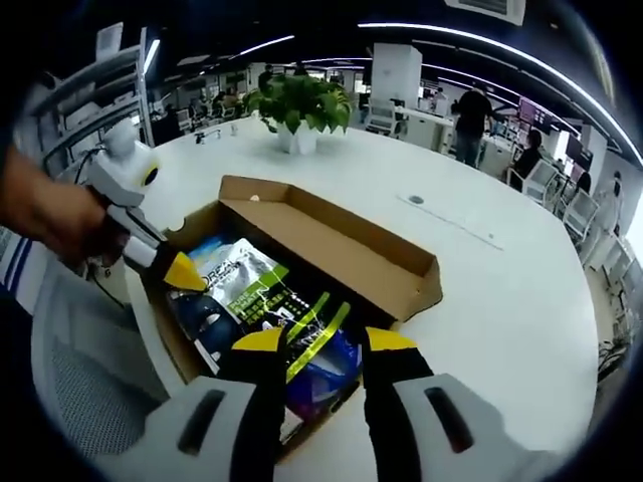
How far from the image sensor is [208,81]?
4.288 meters

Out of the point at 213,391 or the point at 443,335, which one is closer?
the point at 213,391

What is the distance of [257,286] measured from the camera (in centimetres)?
20.2

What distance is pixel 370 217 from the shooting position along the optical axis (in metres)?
0.420

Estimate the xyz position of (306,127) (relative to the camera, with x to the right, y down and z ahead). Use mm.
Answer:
(-52, -379, 654)

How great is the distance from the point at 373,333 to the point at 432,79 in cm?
677.5

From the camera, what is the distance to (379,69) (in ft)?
13.241

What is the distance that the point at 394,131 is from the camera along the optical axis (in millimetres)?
2853

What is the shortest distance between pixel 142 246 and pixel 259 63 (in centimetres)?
711.5

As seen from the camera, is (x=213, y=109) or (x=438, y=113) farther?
(x=213, y=109)

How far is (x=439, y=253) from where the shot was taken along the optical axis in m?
0.343

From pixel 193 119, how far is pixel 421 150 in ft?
19.837

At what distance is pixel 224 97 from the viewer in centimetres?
430.6

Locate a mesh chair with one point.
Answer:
[75,372]

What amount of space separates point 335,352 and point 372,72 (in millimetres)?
6099

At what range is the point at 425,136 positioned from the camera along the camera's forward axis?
2.558m

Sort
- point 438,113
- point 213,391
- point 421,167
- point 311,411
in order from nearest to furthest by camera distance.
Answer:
point 213,391 < point 311,411 < point 421,167 < point 438,113

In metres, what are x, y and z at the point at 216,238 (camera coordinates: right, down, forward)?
(-0.167, 0.001, 0.306)
